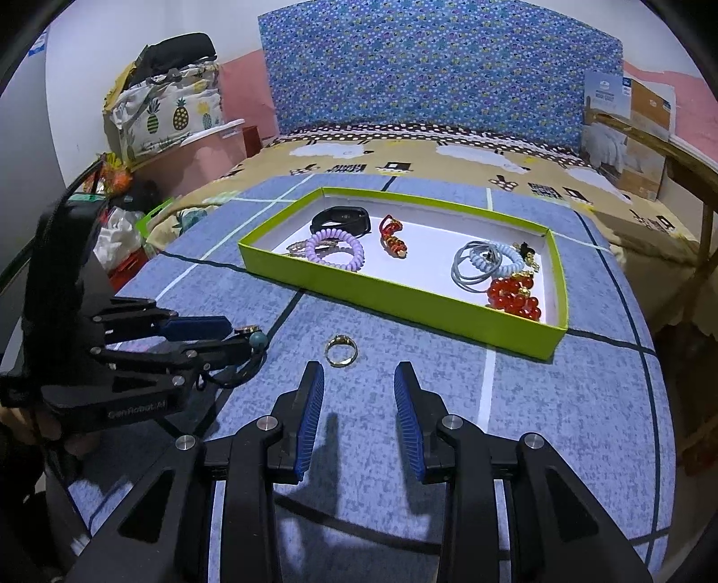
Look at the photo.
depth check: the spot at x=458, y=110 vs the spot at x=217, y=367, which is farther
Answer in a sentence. That's the spot at x=458, y=110.
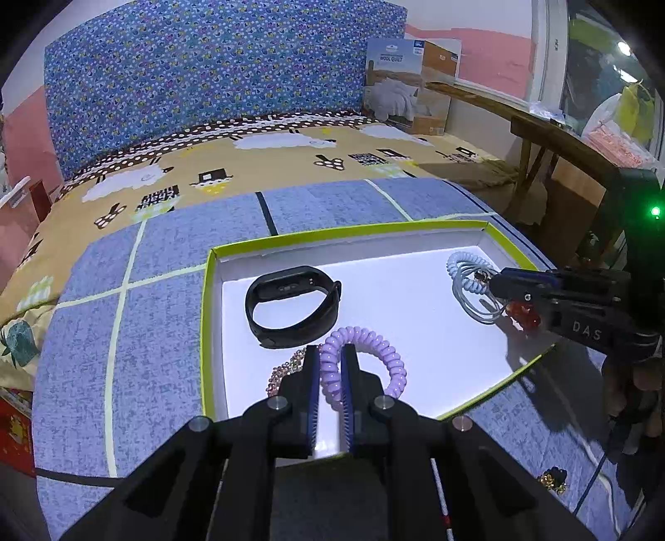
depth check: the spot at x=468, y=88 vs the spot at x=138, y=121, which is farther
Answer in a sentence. That's the spot at x=468, y=88.
